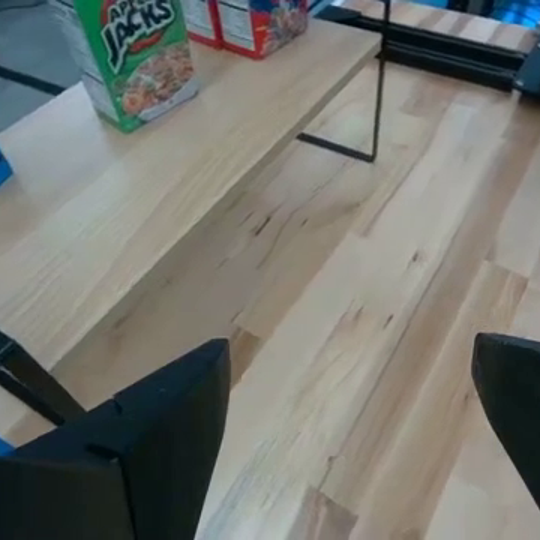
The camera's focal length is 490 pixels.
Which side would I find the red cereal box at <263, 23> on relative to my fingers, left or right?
Left.
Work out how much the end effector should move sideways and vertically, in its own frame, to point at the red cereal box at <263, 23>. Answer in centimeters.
Left 4.6 cm, up 11.5 cm.
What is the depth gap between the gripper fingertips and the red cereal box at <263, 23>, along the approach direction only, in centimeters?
34.0 cm.
